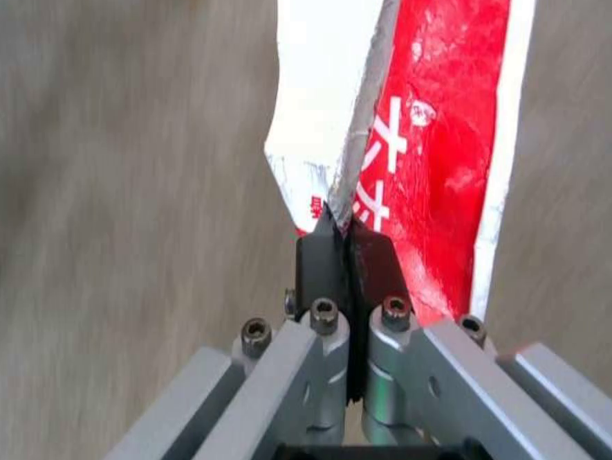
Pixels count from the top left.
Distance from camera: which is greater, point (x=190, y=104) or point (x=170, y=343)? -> point (x=190, y=104)
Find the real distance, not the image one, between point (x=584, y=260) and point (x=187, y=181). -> 18.7 inches
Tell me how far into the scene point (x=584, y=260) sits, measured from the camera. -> 14.3 inches
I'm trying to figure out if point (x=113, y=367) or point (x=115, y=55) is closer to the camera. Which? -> point (x=113, y=367)
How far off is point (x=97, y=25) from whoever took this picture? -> 21.1 inches
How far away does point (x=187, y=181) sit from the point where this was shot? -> 17.7 inches
